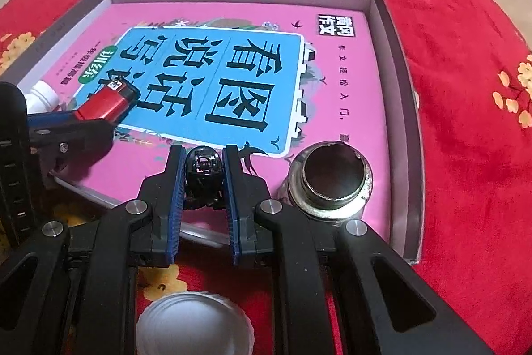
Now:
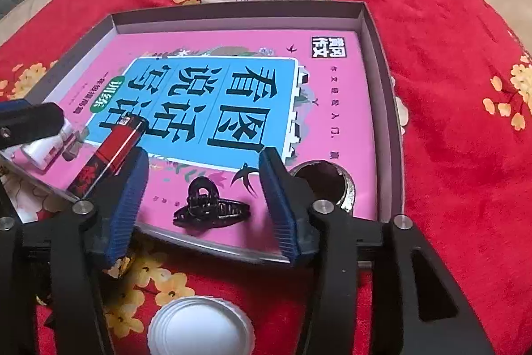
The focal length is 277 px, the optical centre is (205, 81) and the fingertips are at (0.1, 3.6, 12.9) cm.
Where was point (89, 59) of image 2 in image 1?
[80, 28]
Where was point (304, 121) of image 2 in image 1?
[311, 100]
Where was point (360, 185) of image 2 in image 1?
[374, 171]
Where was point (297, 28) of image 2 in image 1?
[303, 4]
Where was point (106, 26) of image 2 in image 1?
out of view
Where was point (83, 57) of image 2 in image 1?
[74, 25]
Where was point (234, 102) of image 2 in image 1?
[235, 76]
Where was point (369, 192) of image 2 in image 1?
[382, 179]
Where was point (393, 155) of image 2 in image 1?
[410, 142]
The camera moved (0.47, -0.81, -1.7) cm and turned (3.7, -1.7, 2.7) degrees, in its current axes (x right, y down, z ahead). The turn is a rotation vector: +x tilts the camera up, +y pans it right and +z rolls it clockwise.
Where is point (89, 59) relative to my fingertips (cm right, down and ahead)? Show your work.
Match in image 1: (80, 28)
Lens distortion: too large to triangulate
Estimated depth ≈ 30.7 cm
Right of the camera ≈ -13.8 cm
Down from the camera ≈ -2.6 cm
From the fingertips = (right, down, depth) - fingertips = (-13.8, -2.6, 30.7) - (0.1, 3.6, 12.9) = (-13.9, -6.2, 17.8) cm
Is that point where the fingertips would close? no
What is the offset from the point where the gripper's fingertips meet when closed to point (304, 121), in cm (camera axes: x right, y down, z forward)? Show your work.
Match in image 1: (311, 100)
Lens distortion: small
Without the rotation = (311, 100) rotated by (-3.7, 1.7, -2.7) degrees = (322, 113)
Shift in x = 322 - 304 = 18 px
Pixels from centre = 322 - 205 = 117 px
Depth = (focal length * move right - pixels from centre * move ahead) / shift = (277 * 0.47 - 117 * (-1.7)) / 18 = (130.19 - (-198.9)) / 18 = 329.09 / 18 = 18.3 cm
Right of the camera ≈ 6.9 cm
Down from the camera ≈ 2.8 cm
From the fingertips = (right, down, depth) - fingertips = (6.9, 2.8, 18.3) - (0.1, 3.6, 12.9) = (6.8, -0.8, 5.4) cm
Is that point where the fingertips would close? no
